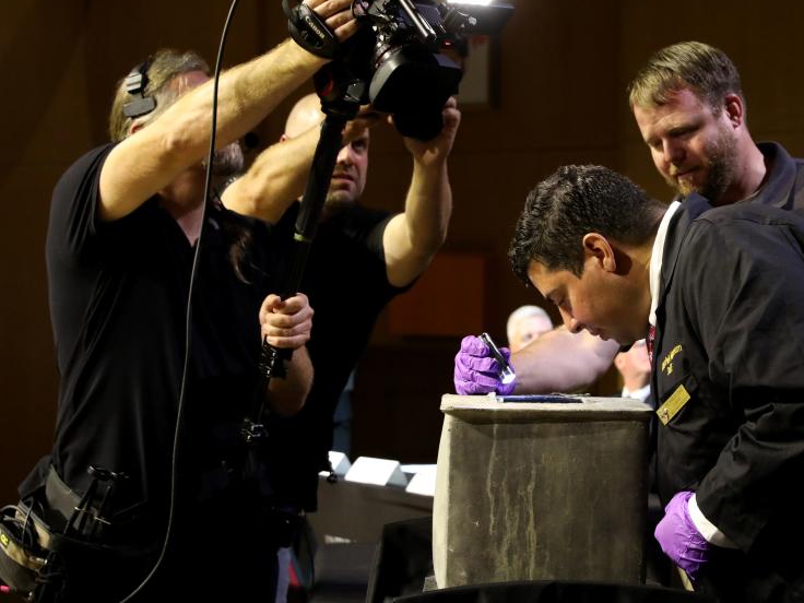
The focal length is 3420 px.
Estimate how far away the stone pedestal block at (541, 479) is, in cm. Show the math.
Endpoints: (433, 495), (648, 495)
Physical size ≈ 28.7 cm
Size in pixels = 648 − 433 = 215 px
Distance = focal length × physical size ÷ size in pixels = 3420 × 28.7 ÷ 215 = 456.5 cm
